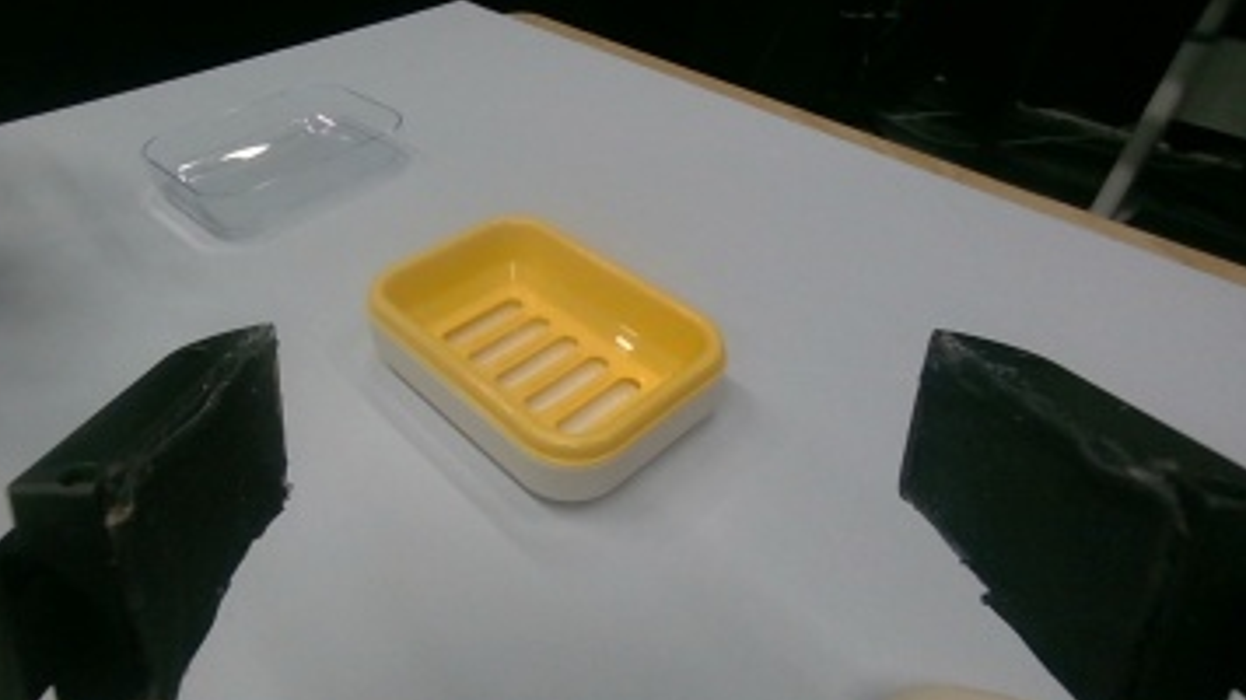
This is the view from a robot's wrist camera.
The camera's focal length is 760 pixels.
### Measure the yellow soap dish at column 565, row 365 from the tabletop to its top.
3.7 centimeters.

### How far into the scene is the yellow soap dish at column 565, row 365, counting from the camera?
31.3 centimeters.

